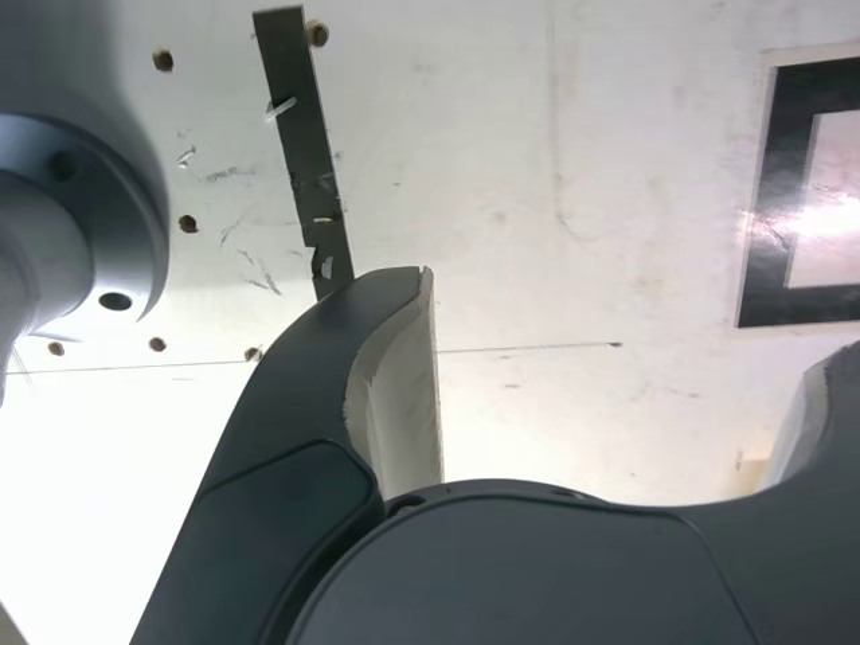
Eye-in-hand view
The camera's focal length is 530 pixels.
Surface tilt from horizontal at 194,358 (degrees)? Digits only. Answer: 0
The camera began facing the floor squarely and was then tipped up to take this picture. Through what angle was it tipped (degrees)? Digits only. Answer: 26
